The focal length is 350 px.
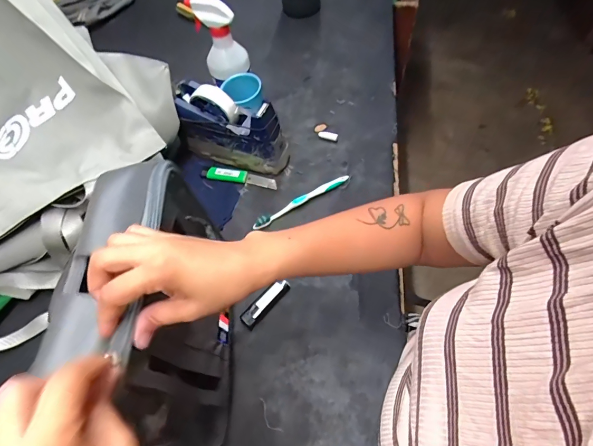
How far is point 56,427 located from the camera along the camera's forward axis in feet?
0.55

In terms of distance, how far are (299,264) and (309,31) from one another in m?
0.76

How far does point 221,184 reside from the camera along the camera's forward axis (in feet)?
1.99

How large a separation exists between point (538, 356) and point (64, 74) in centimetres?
63.2

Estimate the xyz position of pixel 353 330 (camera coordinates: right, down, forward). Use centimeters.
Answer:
(7.5, 14.3, 46.4)

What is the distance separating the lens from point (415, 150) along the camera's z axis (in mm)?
1600

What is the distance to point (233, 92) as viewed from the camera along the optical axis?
2.065 ft

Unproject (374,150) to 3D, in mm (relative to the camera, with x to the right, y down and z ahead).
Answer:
(139, -128, 622)

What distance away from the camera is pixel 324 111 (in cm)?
68.4

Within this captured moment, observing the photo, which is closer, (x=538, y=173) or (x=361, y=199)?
(x=538, y=173)

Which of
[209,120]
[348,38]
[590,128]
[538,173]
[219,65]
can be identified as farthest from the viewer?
[590,128]

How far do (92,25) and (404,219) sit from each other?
0.93m

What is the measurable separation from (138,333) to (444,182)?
166.9 centimetres

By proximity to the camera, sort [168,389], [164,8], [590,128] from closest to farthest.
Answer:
[168,389], [164,8], [590,128]

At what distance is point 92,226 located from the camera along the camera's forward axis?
31.2 cm

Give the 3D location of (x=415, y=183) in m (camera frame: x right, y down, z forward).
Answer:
(0.571, -0.191, 1.673)

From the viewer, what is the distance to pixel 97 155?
0.48 metres

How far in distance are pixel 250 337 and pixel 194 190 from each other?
26.9 centimetres

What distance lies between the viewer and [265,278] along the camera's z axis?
284mm

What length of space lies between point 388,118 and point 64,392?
2.043 feet

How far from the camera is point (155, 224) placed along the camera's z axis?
320mm

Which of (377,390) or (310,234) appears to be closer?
(310,234)

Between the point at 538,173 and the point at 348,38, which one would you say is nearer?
the point at 538,173
